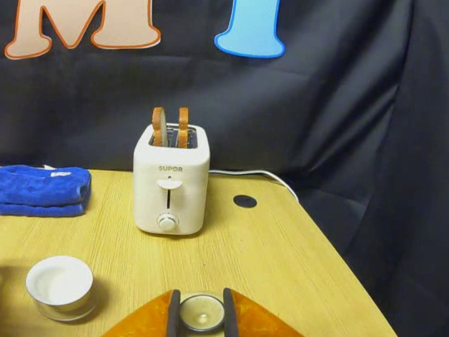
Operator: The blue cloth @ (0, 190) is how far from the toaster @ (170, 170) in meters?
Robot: 0.410
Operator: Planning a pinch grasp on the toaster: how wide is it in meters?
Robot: 0.122
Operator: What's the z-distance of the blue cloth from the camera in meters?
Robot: 0.473
